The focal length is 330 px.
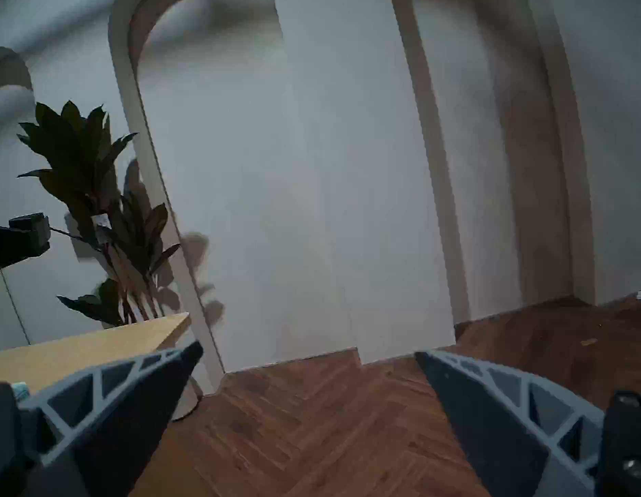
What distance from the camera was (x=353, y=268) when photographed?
1568 mm

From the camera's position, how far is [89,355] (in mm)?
498

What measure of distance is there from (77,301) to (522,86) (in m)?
2.38

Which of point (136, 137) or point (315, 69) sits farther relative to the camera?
point (136, 137)

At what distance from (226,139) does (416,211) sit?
99.5 centimetres

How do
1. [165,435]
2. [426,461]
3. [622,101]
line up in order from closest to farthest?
[165,435]
[426,461]
[622,101]

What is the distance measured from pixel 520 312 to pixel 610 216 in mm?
675

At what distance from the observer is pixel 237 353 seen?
186.4cm

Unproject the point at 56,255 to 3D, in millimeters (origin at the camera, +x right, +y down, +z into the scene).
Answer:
(-1533, 34, 1739)

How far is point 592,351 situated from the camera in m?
1.26

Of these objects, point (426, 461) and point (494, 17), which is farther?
point (494, 17)

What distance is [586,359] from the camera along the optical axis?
122.8cm

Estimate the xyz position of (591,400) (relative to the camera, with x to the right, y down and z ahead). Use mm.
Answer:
(962, 529, 1016)

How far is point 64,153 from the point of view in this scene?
3.864 ft

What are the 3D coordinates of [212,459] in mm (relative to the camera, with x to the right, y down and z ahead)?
(-422, 829, 1201)

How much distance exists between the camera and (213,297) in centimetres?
180.2

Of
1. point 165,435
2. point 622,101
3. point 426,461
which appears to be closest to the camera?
point 165,435

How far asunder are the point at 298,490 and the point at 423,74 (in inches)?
72.24

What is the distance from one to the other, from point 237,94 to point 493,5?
4.541ft

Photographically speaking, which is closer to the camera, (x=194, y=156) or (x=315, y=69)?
(x=315, y=69)

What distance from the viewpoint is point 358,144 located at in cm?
146.6

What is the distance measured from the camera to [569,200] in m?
1.65

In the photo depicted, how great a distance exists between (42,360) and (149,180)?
3.902 feet
